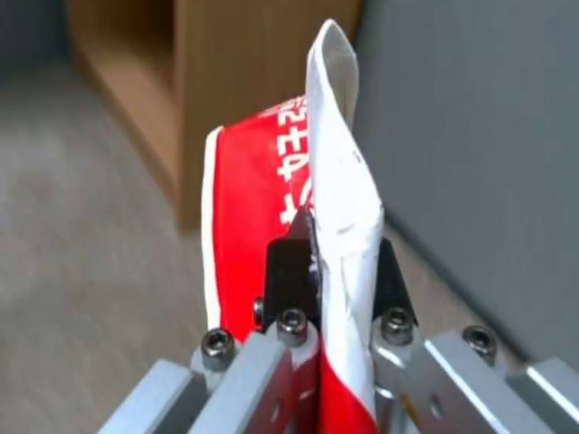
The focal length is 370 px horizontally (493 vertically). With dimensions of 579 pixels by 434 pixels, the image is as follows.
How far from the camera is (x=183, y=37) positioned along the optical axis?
0.382 metres

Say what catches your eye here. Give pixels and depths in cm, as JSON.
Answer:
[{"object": "red-and-white carton", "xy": [267, 208], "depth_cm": 15.1}]

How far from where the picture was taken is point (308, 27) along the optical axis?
1.620ft

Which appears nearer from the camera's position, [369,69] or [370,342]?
[370,342]

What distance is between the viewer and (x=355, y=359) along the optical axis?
3.60 inches

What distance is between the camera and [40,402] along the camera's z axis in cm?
37.6

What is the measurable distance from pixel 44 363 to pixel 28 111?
0.386 metres

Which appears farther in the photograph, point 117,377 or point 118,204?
point 118,204

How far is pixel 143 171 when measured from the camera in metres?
0.604

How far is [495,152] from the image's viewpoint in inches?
18.61

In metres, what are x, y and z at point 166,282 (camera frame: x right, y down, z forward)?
(-0.163, 0.065, 0.493)

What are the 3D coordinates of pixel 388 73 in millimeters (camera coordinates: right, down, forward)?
(149, -161, 563)

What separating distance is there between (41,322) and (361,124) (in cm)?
50.1

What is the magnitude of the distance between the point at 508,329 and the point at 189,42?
0.496 meters

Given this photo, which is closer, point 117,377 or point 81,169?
point 117,377

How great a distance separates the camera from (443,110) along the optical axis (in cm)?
51.2

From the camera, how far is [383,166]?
60.9cm

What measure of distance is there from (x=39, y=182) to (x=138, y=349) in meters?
0.272
